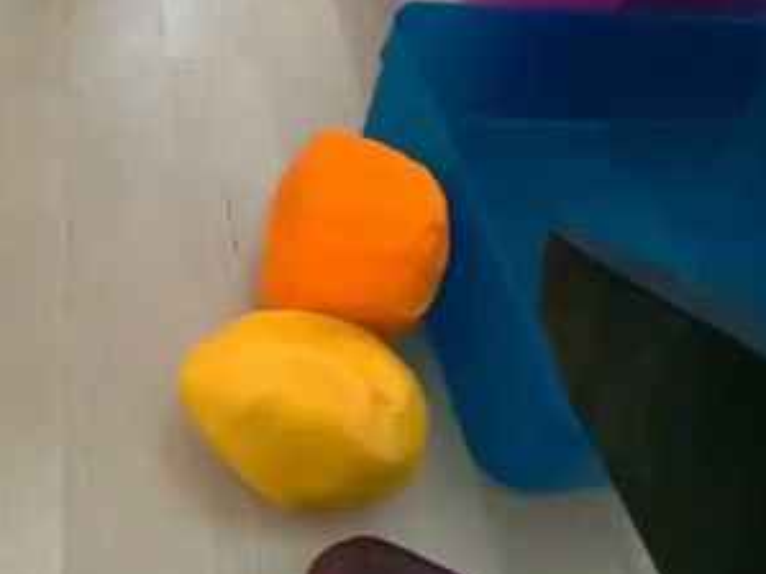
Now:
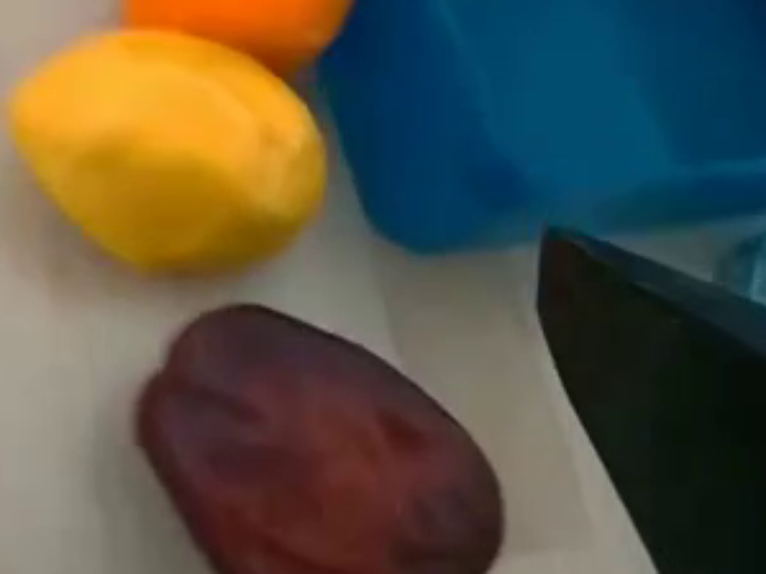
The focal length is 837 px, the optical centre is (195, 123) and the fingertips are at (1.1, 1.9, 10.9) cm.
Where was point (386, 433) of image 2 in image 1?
out of view
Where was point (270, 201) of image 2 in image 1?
[382, 449]
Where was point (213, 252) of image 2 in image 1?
[341, 494]
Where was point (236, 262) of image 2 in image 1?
[361, 502]
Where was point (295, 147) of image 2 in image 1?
[400, 404]
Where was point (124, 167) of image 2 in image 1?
[266, 421]
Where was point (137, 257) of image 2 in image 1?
[281, 498]
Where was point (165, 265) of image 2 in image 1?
[303, 504]
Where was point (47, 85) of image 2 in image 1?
[204, 358]
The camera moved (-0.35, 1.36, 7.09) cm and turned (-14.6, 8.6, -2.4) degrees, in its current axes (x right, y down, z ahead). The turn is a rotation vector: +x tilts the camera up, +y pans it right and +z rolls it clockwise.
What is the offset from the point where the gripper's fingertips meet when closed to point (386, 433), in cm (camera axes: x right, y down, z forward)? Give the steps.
In image 1: out of view, so can't triangulate
Depth ≈ 16.7 cm
Right of the camera = (x - centre x) * depth / focal length = (386 - 195) * 16.7 / 837 = 3.8 cm
Down from the camera = (y - centre y) * depth / focal length = (433 - 123) * 16.7 / 837 = 6.2 cm
From the fingertips = (right, down, depth) - fingertips = (3.8, 6.2, 16.7) - (1.1, 1.9, 10.9) = (2.7, 4.3, 5.8) cm
Would closing now pinch that exact spot? no
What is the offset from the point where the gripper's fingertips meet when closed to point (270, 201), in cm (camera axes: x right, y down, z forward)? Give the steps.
In image 1: (382, 449)
Lens distortion: small
Corrected for the turn = (382, 449) rotated by (14.6, -8.6, 2.4) degrees = (237, 221)
Disparity in x = 237 - 270 = -33 px
Pixels from centre = 237 - 195 = 42 px
Depth = (focal length * move right - pixels from centre * move ahead) / disparity = (837 * (-0.35) - 42 * 7.09) / (-33) = (-292.95 - 297.78) / (-33) = -590.73 / (-33) = 17.9 cm
Right of the camera = (x - centre x) * depth / focal length = (270 - 195) * 17.9 / 837 = 1.6 cm
Down from the camera = (y - centre y) * depth / focal length = (201 - 123) * 17.9 / 837 = 1.7 cm
From the fingertips = (right, down, depth) - fingertips = (1.6, 1.7, 17.9) - (1.1, 1.9, 10.9) = (0.5, -0.2, 7.0) cm
Would closing now pinch that exact spot? no
